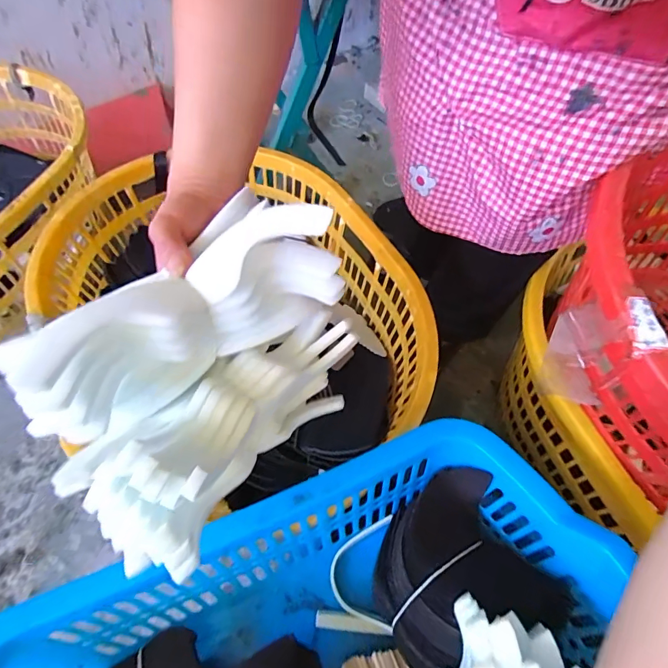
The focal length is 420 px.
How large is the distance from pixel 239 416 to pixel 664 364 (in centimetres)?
30.7

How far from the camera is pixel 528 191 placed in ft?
1.375

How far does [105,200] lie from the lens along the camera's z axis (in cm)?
67.7

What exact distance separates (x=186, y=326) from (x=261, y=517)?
195 millimetres

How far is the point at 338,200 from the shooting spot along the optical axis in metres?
0.665

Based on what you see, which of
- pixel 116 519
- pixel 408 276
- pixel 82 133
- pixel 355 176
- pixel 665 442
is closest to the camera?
pixel 116 519

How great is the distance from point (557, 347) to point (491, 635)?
276mm

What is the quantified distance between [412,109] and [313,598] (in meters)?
0.559

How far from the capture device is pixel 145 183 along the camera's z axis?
71.4cm

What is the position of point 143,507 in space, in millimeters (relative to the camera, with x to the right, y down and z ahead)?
(-119, 107, 261)

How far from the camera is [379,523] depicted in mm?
506

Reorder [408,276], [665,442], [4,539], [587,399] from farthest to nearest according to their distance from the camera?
[4,539], [408,276], [587,399], [665,442]

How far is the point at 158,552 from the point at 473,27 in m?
0.491

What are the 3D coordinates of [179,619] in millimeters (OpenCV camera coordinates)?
(-165, 305, 448)

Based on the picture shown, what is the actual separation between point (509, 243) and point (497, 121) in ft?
0.476

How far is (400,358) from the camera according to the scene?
613mm

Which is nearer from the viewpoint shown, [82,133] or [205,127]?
[205,127]

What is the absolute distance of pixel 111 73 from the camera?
43.86 inches

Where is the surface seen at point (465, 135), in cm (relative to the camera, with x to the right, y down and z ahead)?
(13.6, -20.6, 43.8)

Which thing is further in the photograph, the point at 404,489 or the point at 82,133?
the point at 82,133

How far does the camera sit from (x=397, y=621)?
0.393 m

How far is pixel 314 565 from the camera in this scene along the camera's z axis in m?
0.493

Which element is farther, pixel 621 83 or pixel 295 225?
pixel 621 83
